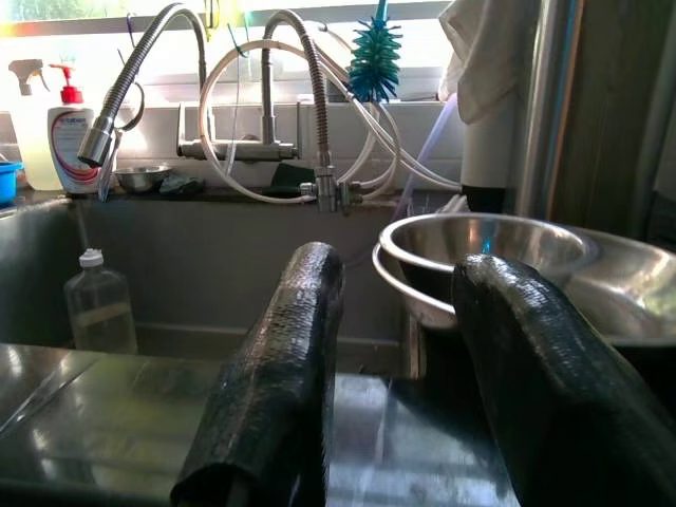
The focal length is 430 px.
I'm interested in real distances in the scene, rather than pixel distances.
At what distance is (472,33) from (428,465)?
455mm

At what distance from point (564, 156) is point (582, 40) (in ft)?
0.29

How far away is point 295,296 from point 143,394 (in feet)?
0.50

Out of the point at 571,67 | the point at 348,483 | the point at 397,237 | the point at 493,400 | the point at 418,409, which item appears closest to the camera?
the point at 493,400

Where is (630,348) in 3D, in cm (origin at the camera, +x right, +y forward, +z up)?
(11.6, 16.5, -3.9)

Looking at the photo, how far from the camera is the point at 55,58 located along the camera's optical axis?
0.67 metres

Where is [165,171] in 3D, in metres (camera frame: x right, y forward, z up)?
(-0.268, 0.666, 0.121)

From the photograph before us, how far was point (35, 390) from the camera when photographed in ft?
0.63

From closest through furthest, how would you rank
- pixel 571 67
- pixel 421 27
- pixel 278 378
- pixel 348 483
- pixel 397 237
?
pixel 278 378 → pixel 348 483 → pixel 397 237 → pixel 571 67 → pixel 421 27

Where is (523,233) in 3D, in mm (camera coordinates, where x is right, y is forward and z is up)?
(126, 281, 10)

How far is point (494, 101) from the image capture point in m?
0.45

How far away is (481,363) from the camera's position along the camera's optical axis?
85mm

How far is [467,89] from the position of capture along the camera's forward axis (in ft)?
1.48

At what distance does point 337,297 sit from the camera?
3.40 inches

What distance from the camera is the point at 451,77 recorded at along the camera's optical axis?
0.58 metres

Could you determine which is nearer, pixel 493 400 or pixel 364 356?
pixel 493 400

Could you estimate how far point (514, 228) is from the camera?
288mm

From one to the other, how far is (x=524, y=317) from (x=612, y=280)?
23.7cm

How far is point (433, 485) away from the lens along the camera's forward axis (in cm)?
13.9

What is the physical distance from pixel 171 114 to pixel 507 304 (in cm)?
69.9

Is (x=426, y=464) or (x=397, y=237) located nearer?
(x=426, y=464)

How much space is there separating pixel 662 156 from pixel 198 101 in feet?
1.94

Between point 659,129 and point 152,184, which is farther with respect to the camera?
point 152,184
